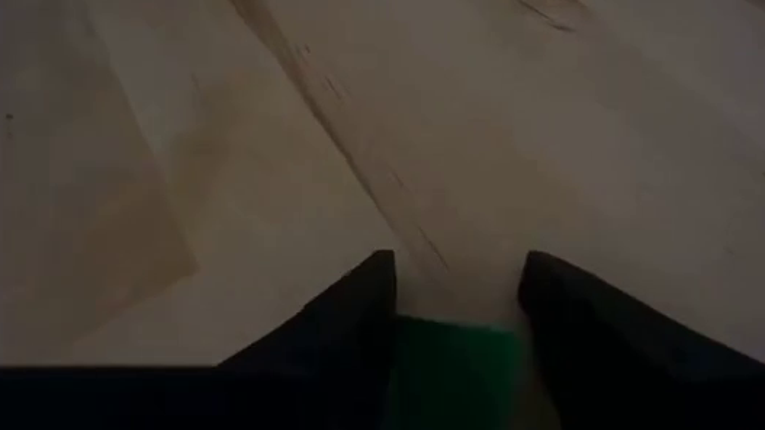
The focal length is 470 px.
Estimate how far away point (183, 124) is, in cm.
12.2
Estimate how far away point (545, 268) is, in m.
0.095
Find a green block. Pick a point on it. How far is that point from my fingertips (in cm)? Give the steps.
Where the fingertips would meet: at (467, 275), depth ≈ 11.0 cm
Green block: at (452, 362), depth ≈ 8.6 cm
Ahead = object depth - fingertip depth = 8.6 - 11.0 = -2.4 cm
Right of the fingertips ≈ -0.5 cm
Down from the fingertips ≈ 1.2 cm
Straight-line distance = √(ahead² + right² + down²) = √((-2.4)² + (-0.5)² + 1.2²) = 2.7 cm
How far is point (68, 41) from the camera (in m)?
0.139
